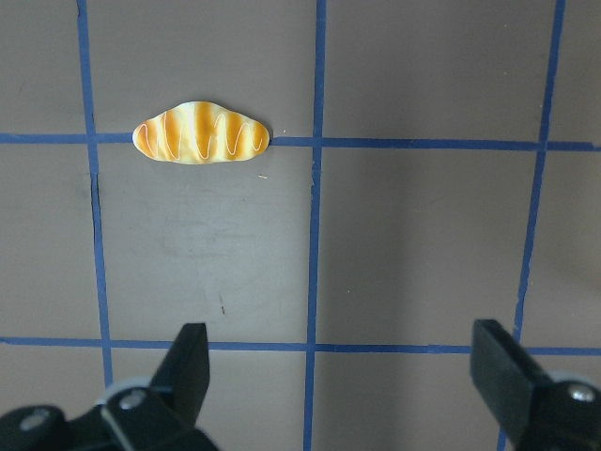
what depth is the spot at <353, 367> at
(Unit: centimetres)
52.3 centimeters

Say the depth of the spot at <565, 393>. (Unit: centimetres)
10.1 centimeters

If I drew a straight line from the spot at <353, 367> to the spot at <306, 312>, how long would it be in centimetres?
9.0 centimeters

